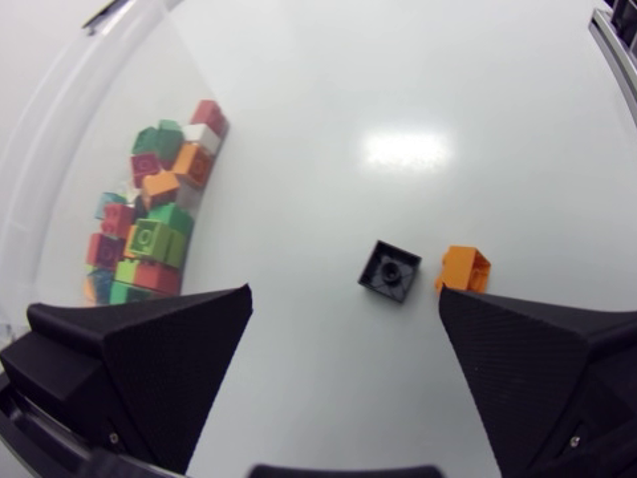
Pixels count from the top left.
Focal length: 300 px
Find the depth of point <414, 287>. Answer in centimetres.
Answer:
Roughly 19.9 centimetres from the viewpoint.
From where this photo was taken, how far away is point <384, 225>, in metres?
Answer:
About 0.218 metres from the camera.
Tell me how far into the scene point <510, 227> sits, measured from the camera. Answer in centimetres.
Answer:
Roughly 18.8 centimetres.
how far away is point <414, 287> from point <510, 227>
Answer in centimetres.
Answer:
Best guess: 8.5 centimetres.
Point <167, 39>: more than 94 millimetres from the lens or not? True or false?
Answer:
True.
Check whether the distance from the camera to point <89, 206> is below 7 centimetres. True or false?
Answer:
False.
